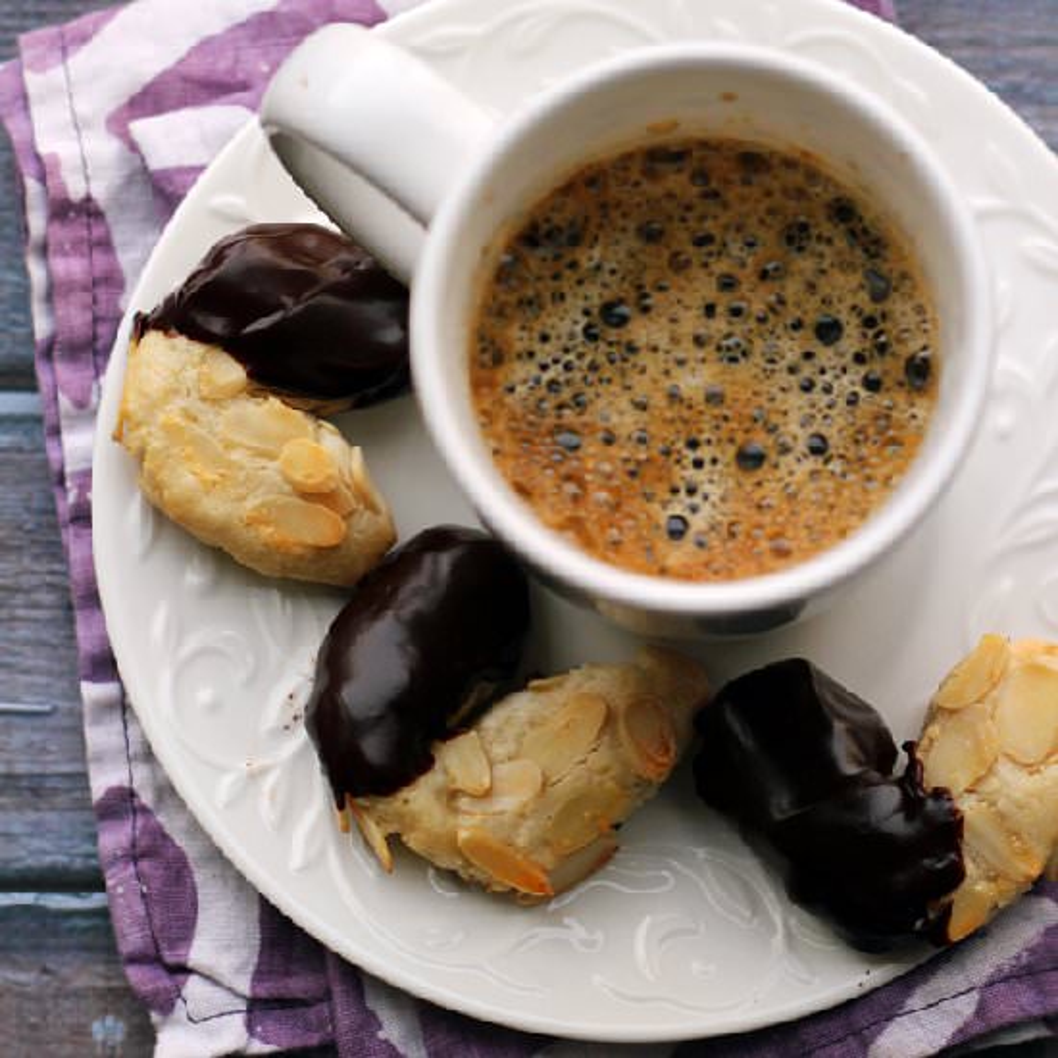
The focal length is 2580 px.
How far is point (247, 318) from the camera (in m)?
0.398
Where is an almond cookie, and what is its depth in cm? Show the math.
Location: (543, 776)
Endpoints: (385, 868), (705, 683)
Apparent span = √((705 − 385)² + (868 − 683)²) = 370 px
Real span ≈ 5.6 cm
Distance from the camera = focal length × real span / apparent span = 2580 × 5.6 / 370 = 39.0 cm
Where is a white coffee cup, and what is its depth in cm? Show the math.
Location: (528, 158)
Endpoints: (279, 77), (966, 441)
Apparent span = √((966 − 279)² + (441 − 77)²) = 777 px
Real span ≈ 11.0 cm
Distance from the camera = focal length × real span / apparent span = 2580 × 11.0 / 777 = 36.5 cm
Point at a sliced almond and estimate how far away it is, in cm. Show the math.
Location: (299, 522)
Endpoints: (249, 510), (345, 533)
Apparent span = √((345 − 249)² + (533 − 510)²) = 99 px
Real span ≈ 1.5 cm
Distance from the camera = focal length × real span / apparent span = 2580 × 1.5 / 99 = 39.1 cm
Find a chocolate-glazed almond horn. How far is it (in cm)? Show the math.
Location: (830, 803)
Endpoints: (730, 683), (937, 922)
Apparent span = √((937 − 730)² + (922 − 683)²) = 316 px
Real span ≈ 4.8 cm
Distance from the camera = focal length × real span / apparent span = 2580 × 4.8 / 316 = 39.2 cm
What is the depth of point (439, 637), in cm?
39.1
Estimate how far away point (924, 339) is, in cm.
37.8
